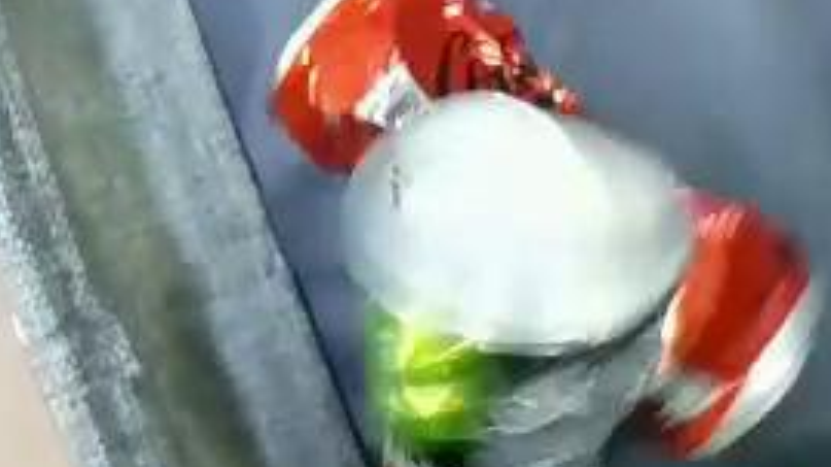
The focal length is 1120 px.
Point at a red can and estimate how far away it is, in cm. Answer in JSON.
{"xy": [403, 51], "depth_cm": 22.5}
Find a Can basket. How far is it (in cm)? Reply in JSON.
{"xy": [60, 323], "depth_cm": 20.9}
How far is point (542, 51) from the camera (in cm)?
26.7
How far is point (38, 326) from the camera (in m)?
0.20
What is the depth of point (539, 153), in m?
0.16
